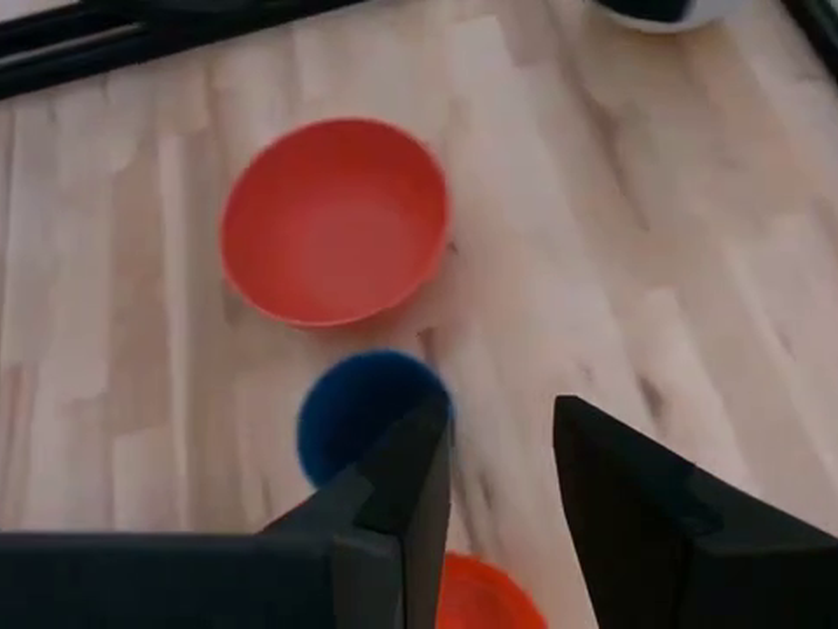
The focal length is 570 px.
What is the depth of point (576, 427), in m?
0.090
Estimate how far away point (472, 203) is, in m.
0.430
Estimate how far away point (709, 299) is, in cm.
38.3
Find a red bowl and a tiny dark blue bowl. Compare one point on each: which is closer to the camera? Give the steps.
Red bowl: at (337, 221), depth ≈ 41.7 cm
Tiny dark blue bowl: at (367, 411), depth ≈ 31.9 cm
Compare the depths: 31.9 < 41.7
Answer: tiny dark blue bowl
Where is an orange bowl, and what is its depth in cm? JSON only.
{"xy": [480, 601], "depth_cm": 32.9}
